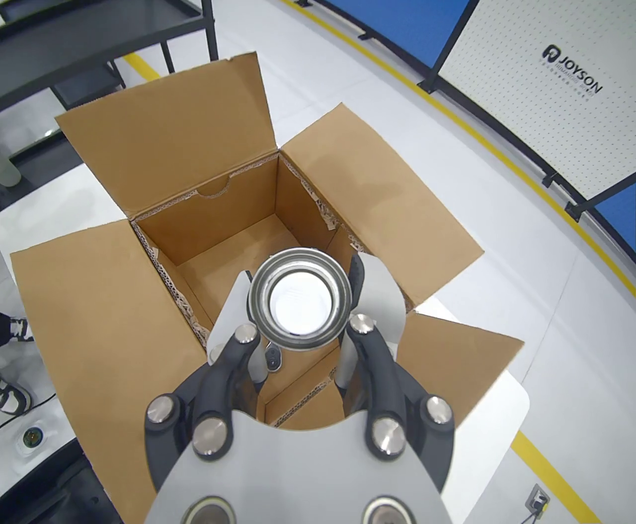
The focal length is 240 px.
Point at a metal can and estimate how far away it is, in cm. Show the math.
Pixel: (299, 299)
Edges: (251, 284), (349, 312)
Apparent size = √((349 - 251)² + (312 - 284)²) = 102 px
Physical size ≈ 3.9 cm
Distance = focal length · physical size / apparent size = 240 · 3.9 / 102 = 9.2 cm
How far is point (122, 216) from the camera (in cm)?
45.3
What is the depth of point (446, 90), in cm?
184.9
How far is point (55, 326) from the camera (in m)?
0.22
